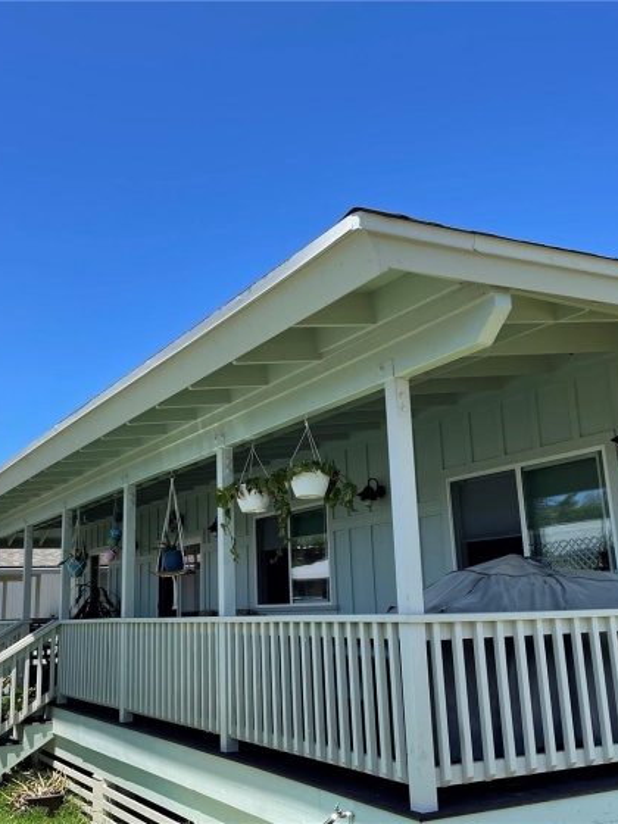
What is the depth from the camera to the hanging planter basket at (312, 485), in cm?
498.4
